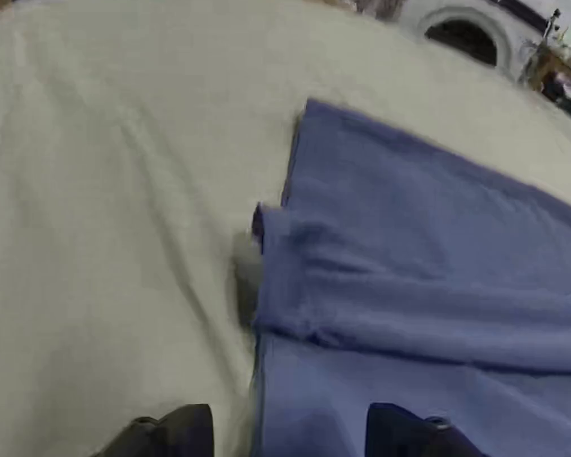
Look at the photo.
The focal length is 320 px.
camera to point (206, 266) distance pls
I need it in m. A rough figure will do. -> About 0.16 meters.
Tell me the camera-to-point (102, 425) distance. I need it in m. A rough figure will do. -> Around 0.10 meters.
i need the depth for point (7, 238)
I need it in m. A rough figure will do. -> Maybe 0.14 meters.
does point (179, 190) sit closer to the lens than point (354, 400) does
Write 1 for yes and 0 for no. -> 0
